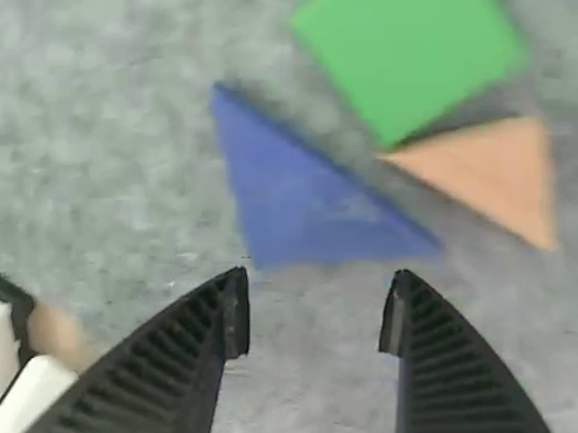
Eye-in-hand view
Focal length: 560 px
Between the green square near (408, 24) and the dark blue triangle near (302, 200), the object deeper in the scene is the dark blue triangle.
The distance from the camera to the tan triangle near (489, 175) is 0.132m.
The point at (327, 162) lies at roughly 0.139m from the camera.
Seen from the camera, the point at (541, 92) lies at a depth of 0.128m.
